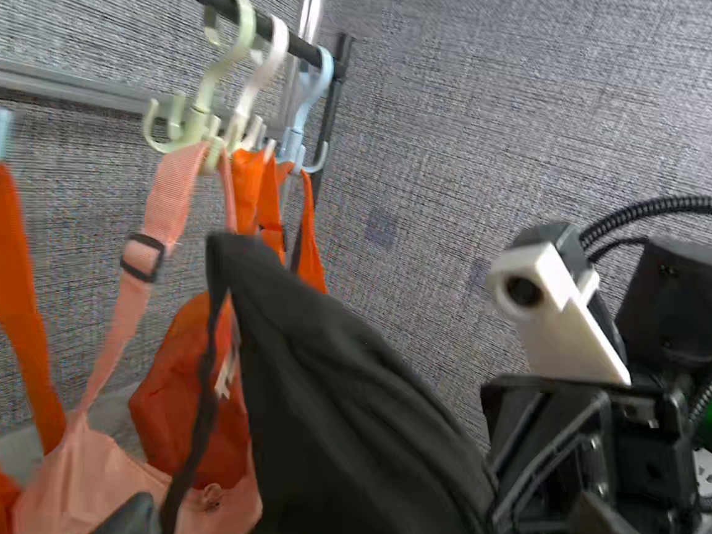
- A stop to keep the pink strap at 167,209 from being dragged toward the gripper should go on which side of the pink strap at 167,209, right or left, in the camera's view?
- right
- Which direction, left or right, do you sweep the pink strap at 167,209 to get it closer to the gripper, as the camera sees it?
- right
